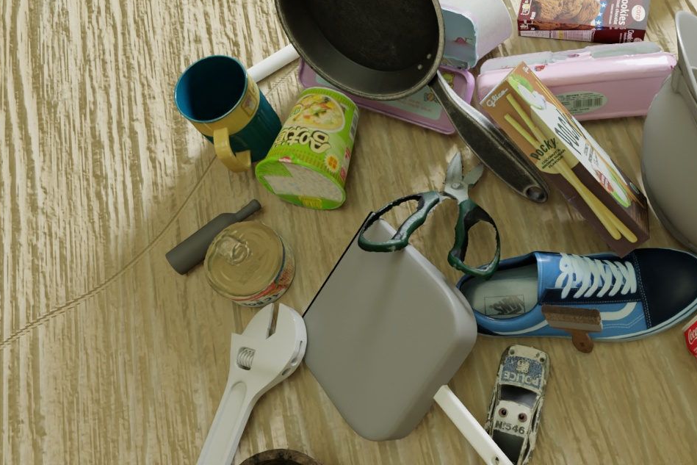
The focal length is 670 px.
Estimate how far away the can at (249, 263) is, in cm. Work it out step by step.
Opposite edges: (203, 263), (294, 263)
Actual size parallel to the image plane ≈ 9.6 cm
Apparent size = 294 − 203 = 91 px
Distance = focal length × actual size ÷ apparent size = 670 × 9.6 ÷ 91 = 70.7 cm
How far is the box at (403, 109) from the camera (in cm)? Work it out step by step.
Opposite edges: (297, 77), (453, 127)
Actual size parallel to the image plane ≈ 18.1 cm
Apparent size = √((453 − 297)² + (127 − 77)²) = 164 px
Distance = focal length × actual size ÷ apparent size = 670 × 18.1 ÷ 164 = 73.9 cm
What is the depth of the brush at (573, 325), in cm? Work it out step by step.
Opposite edges: (543, 316), (601, 316)
Actual size parallel to the image plane ≈ 4.9 cm
Apparent size = 601 − 543 = 58 px
Distance = focal length × actual size ÷ apparent size = 670 × 4.9 ÷ 58 = 56.6 cm
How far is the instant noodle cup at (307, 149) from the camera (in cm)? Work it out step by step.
Opposite edges: (316, 87), (297, 205)
Actual size parallel to the image plane ≈ 13.0 cm
Apparent size = √((316 − 297)² + (205 − 87)²) = 120 px
Distance = focal length × actual size ÷ apparent size = 670 × 13.0 ÷ 120 = 72.6 cm
